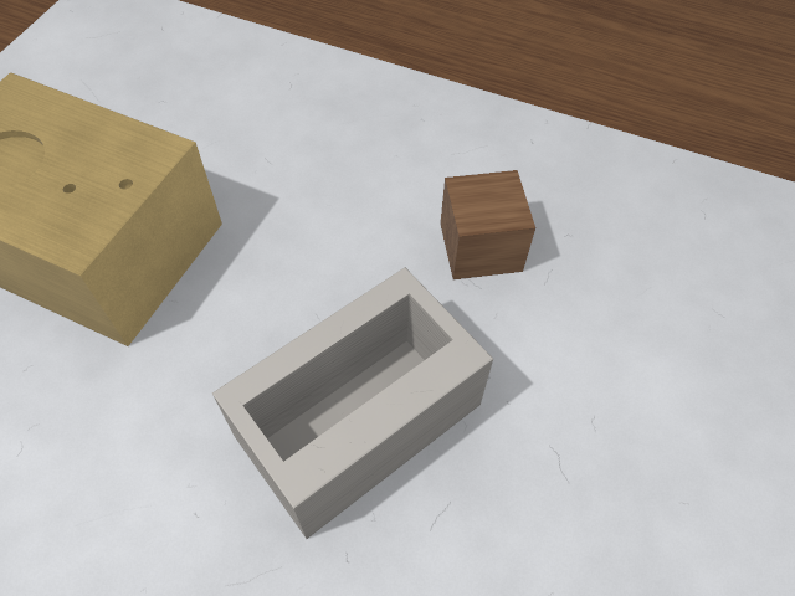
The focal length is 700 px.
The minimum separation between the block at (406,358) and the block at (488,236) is 35 mm.
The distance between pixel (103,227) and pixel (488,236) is 169 mm.
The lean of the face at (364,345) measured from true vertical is 0°.
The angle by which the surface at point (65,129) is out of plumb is 90°.
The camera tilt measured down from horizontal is 58°.
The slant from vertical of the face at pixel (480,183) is 90°.
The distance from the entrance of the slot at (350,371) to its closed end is 42 mm.
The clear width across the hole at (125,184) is 6 mm.
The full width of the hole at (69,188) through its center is 5 mm.
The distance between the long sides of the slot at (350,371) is 28 mm.
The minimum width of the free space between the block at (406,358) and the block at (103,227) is 71 mm.
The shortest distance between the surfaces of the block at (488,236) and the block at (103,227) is 116 mm.
